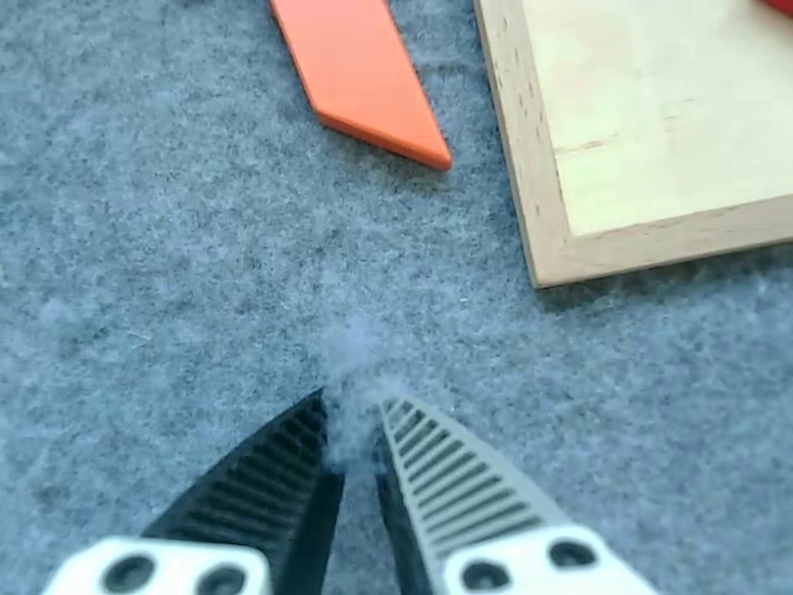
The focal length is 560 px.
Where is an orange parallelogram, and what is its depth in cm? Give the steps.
Location: (362, 83)
Edges: (311, 105), (410, 63)
Span in the image = sqrt((410 - 311)^2 + (105 - 63)^2) = 108 px
True span ≈ 2.4 cm
Depth = focal length * true span / span in the image = 560 * 2.4 / 108 = 12.4 cm
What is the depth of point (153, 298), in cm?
13.9
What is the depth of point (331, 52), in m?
0.129
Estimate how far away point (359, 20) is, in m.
0.129
